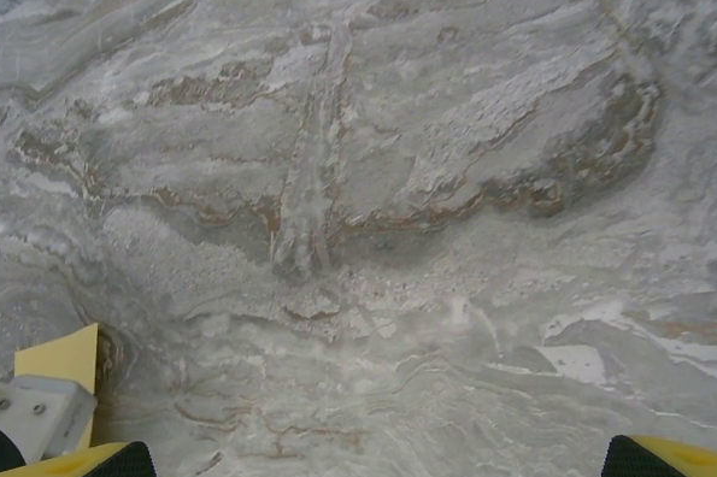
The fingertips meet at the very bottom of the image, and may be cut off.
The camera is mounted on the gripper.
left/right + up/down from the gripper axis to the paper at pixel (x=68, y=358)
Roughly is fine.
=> It's 9 inches to the left and 5 inches down in the gripper's frame.
